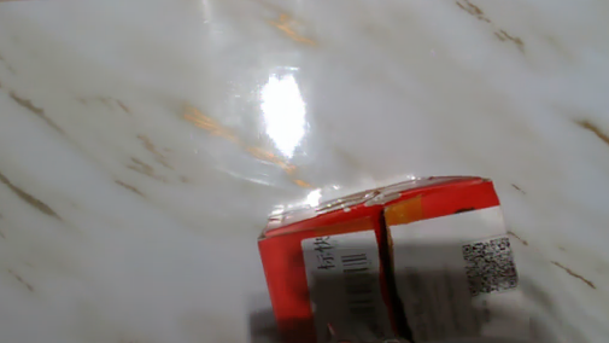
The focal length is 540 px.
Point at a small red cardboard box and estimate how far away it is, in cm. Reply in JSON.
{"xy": [390, 259], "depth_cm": 27.2}
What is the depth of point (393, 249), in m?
0.267
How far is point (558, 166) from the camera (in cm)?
40.8
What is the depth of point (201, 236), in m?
0.426
